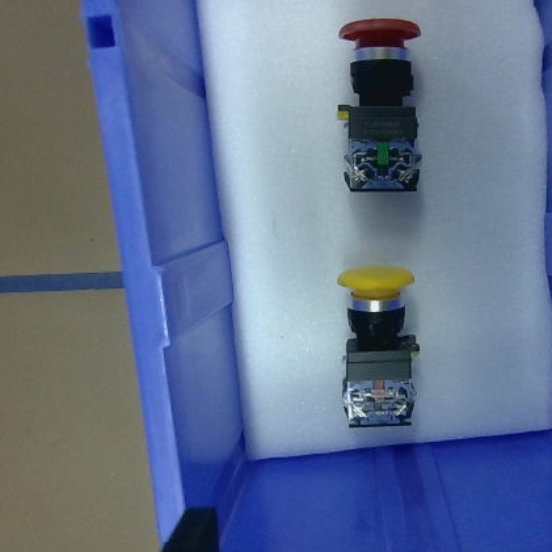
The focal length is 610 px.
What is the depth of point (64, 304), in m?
0.34
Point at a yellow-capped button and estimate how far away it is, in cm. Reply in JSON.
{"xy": [371, 282], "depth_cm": 29.1}
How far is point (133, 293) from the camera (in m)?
0.22
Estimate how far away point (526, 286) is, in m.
0.33
